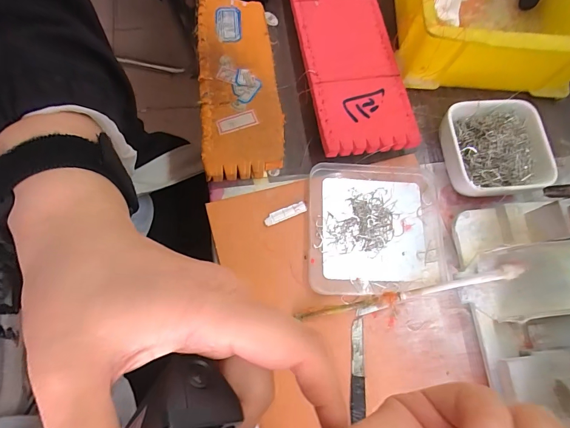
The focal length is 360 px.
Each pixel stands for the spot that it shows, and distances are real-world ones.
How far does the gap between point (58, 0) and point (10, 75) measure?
6.6 cm

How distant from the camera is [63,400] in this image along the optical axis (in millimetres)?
122

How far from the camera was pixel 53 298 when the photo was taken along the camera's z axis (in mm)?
135

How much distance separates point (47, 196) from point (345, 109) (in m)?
0.23

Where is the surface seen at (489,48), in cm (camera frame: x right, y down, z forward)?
(16.4, -13.3, 28.6)

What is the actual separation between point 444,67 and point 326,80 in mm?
106

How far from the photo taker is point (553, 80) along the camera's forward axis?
12.95 inches

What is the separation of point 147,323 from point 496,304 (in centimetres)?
24.4

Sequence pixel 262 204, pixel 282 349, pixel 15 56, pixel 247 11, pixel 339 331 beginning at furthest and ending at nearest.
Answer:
pixel 247 11
pixel 262 204
pixel 339 331
pixel 15 56
pixel 282 349

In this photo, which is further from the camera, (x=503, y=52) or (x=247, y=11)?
(x=247, y=11)

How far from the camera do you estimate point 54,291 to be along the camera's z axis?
136 millimetres

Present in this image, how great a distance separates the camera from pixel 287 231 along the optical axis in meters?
0.28

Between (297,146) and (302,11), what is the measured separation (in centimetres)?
13.5

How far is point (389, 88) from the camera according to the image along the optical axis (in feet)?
1.02

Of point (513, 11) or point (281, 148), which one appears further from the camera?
point (513, 11)

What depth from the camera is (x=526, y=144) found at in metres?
0.30

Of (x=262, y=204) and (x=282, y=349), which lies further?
(x=262, y=204)

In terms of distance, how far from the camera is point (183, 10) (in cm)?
100.1

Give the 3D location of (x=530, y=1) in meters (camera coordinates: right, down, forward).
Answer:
(0.255, -0.220, 0.369)

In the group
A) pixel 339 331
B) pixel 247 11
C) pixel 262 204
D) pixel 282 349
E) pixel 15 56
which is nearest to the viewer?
pixel 282 349

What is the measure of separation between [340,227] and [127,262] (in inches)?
7.13

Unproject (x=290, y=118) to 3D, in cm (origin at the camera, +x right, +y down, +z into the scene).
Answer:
(0.5, -8.5, 32.1)

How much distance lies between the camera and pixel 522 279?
0.27 metres
